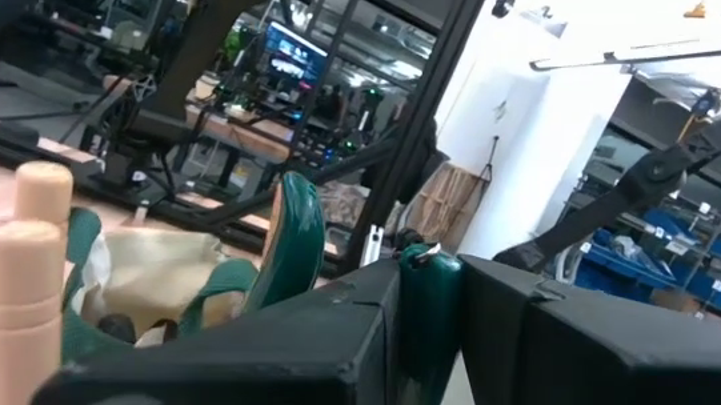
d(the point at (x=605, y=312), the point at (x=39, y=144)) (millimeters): 864
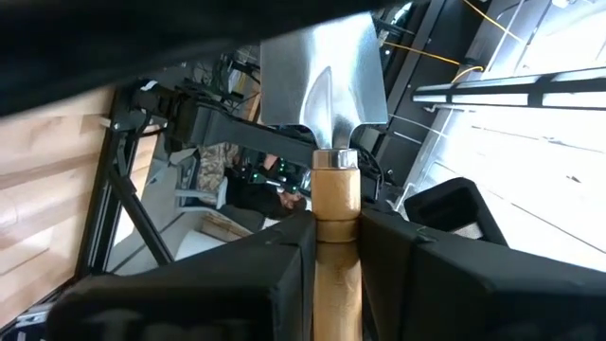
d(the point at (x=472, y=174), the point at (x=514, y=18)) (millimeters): 2005
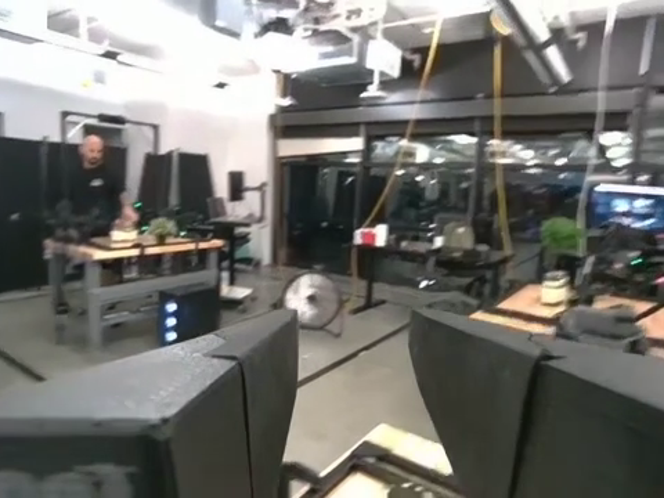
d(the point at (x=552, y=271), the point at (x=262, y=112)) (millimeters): 4281
